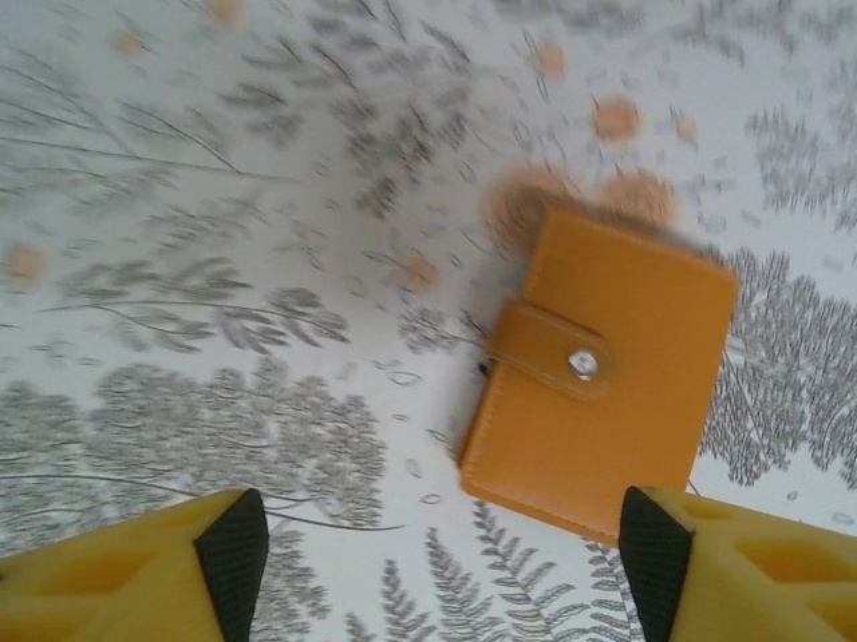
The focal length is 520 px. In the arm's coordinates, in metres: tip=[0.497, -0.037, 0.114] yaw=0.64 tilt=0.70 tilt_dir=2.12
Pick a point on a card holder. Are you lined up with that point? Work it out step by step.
Card holder: pixel (605, 355)
Spot straight below the gripper: (422, 482)
Offset right in the picture ≈ 0.058 m
Offset up in the picture ≈ 0.040 m
Picture right, in the arm's axes = (cos(yaw), sin(yaw)) = (cos(0.64), sin(0.64)) = (0.802, 0.597)
Picture up, in the arm's axes = (-sin(yaw), cos(yaw)) = (-0.597, 0.802)
Move = offset right × picture right + offset up × picture up = 0.058 × (0.802, 0.597) + 0.040 × (-0.597, 0.802) = (0.023, 0.067) m
Goal = tip + move = (0.497, -0.037) + (0.023, 0.067) = (0.520, 0.030) m
Length of the move = √(0.023² + 0.067²) = 0.071 m
Lined up (within 0.02 m)? 0.071 ≥ 0.02, so no
